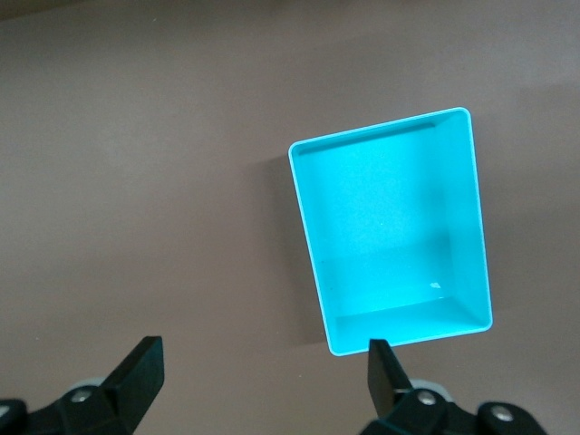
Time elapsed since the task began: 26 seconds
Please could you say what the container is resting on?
The container is resting on a plain, greyish-brown flat surface.
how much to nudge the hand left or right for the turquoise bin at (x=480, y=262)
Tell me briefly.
From here, 0.277 meters right.
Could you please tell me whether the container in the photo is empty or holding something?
The container is empty.
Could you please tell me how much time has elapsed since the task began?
26 seconds
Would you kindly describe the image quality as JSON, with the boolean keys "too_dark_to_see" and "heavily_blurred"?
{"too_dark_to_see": false, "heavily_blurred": false}
